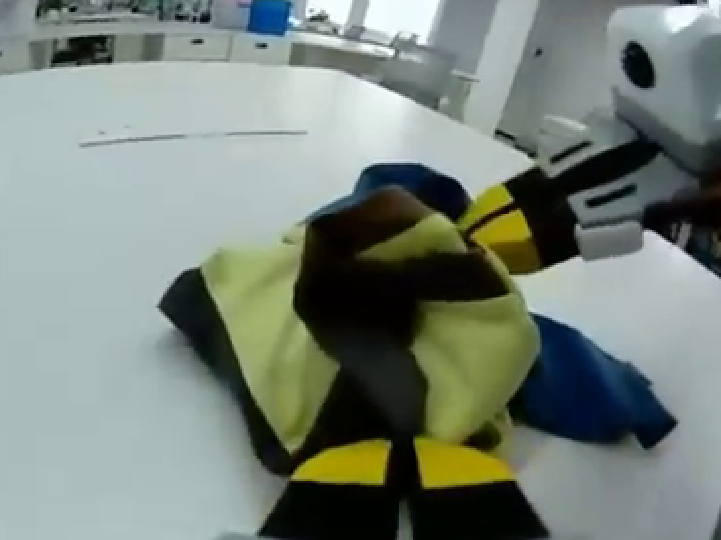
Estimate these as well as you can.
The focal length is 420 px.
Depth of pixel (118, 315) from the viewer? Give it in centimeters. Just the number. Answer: 19.4
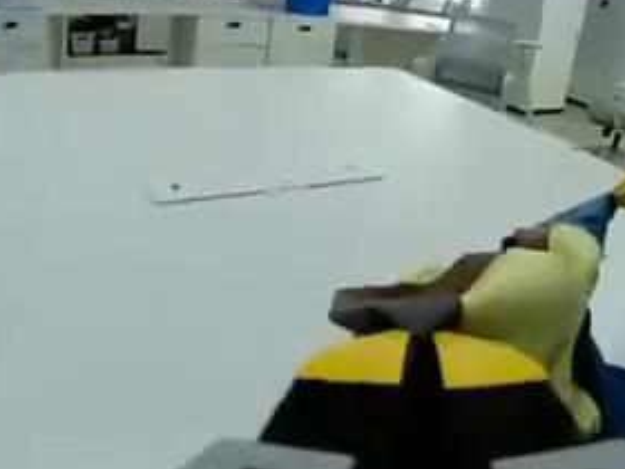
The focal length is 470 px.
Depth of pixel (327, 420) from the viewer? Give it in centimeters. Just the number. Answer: 8.5
